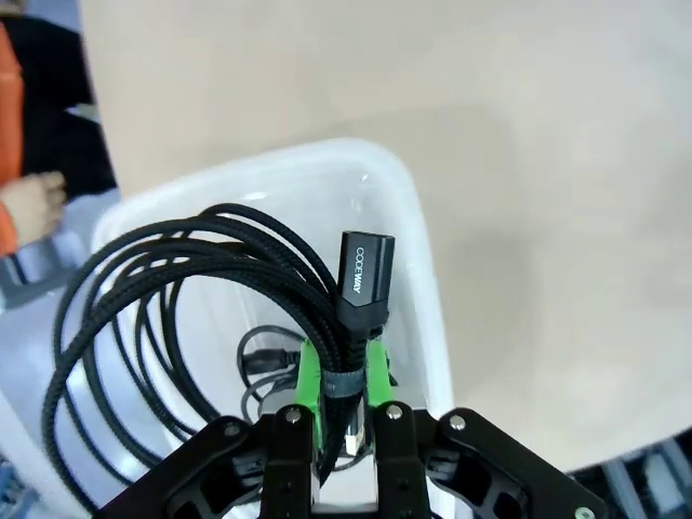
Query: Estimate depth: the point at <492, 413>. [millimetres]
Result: 358
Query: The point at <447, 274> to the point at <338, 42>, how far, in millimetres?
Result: 204
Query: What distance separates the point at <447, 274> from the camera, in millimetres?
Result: 316
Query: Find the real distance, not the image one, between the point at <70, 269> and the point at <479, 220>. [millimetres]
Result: 1700
